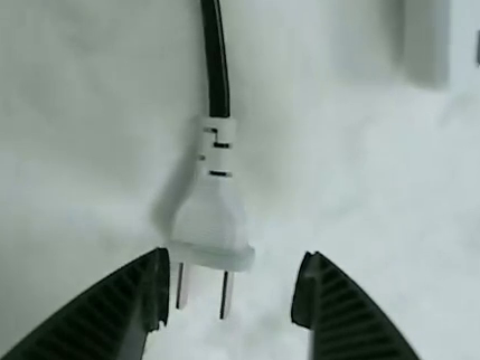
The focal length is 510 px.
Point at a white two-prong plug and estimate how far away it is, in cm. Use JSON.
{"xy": [208, 238], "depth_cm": 14.4}
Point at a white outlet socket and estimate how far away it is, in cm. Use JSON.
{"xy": [477, 29], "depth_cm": 10.5}
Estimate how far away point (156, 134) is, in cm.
13.5
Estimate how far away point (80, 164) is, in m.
0.139
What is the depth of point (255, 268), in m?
0.149
